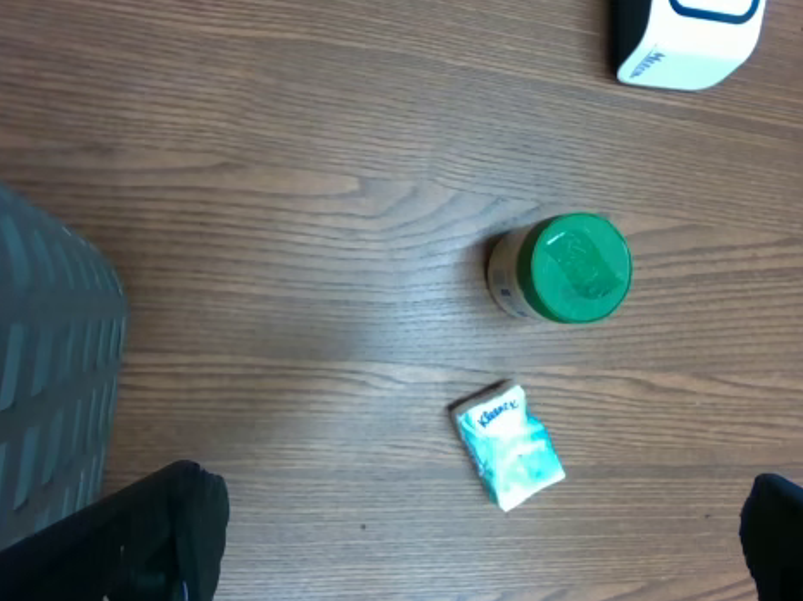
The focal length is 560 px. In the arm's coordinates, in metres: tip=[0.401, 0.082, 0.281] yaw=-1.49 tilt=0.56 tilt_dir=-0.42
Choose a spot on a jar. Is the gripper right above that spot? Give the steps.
Jar: at (566, 271)
Where the gripper would land: (350, 358)
Error right in the image ≈ 0.115 m
Error up in the image ≈ 0.055 m
Image right, in the arm's axes = (cos(yaw), sin(yaw)) = (cos(-1.49), sin(-1.49)) = (0.081, -0.997)
Image up, in the arm's axes = (-sin(yaw), cos(yaw)) = (0.997, 0.081)
Move = error right * image right + error up * image up = 0.115 * (0.081, -0.997) + 0.055 * (0.997, 0.081) = (0.064, -0.110) m
Target = tip + move = (0.401, 0.082) + (0.064, -0.110) = (0.465, -0.028) m
Distance to move = sqrt(0.064^2 + (-0.110)^2) = 0.127 m
Lined up (within 0.02 m)? 0.127 >= 0.02, so no
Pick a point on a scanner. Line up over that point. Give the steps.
Scanner: at (686, 30)
Where the gripper would land: (350, 358)
Error right in the image ≈ 0.212 m
Error up in the image ≈ 0.222 m
Image right, in the arm's axes = (cos(yaw), sin(yaw)) = (cos(-1.49), sin(-1.49)) = (0.081, -0.997)
Image up, in the arm's axes = (-sin(yaw), cos(yaw)) = (0.997, 0.081)
Move = error right * image right + error up * image up = 0.212 * (0.081, -0.997) + 0.222 * (0.997, 0.081) = (0.239, -0.193) m
Target = tip + move = (0.401, 0.082) + (0.239, -0.193) = (0.640, -0.111) m
Distance to move = sqrt(0.239^2 + (-0.193)^2) = 0.307 m
Lined up before moving (within 0.02 m)? 0.307 >= 0.02, so no
